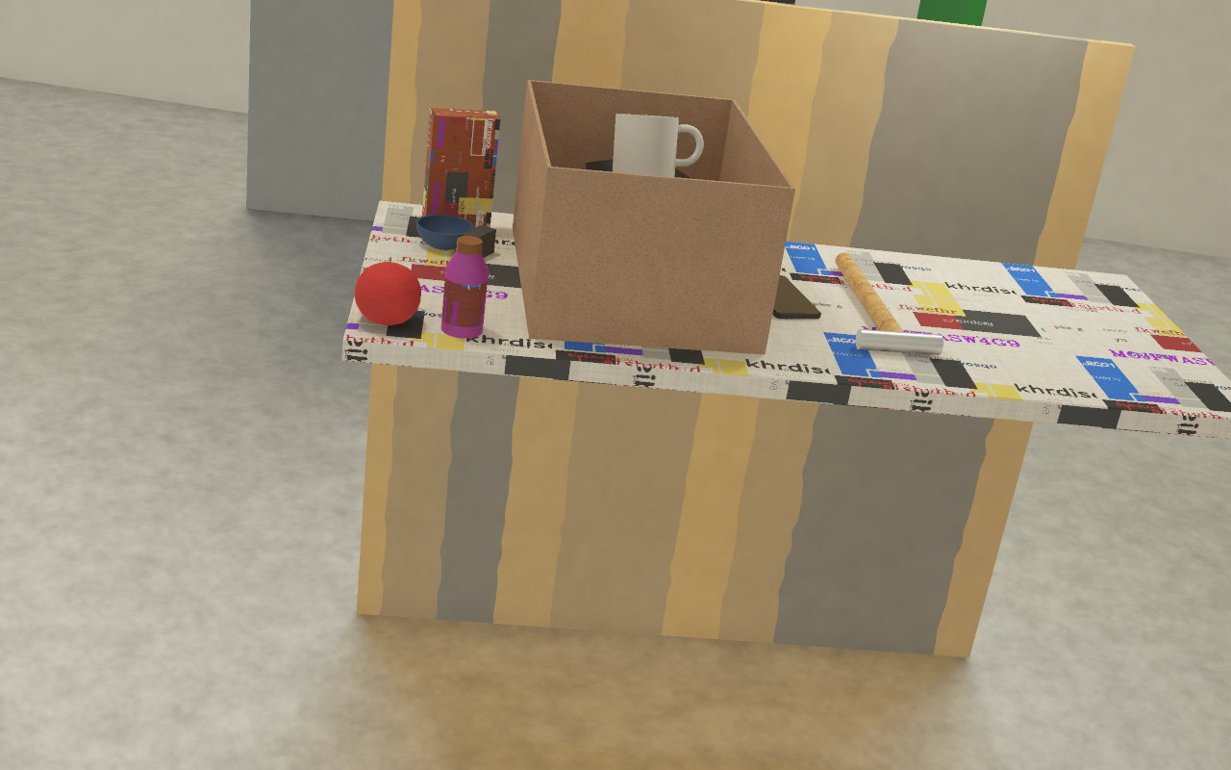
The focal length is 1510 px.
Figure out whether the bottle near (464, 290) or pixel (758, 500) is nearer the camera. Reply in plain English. the bottle near (464, 290)
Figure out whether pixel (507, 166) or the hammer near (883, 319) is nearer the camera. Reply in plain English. the hammer near (883, 319)
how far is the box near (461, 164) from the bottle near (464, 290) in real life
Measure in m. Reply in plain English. Somewhere around 0.36 meters.
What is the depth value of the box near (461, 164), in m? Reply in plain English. Maybe 2.11 meters.
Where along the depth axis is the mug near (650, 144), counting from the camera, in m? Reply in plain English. Estimated at 1.99 meters.
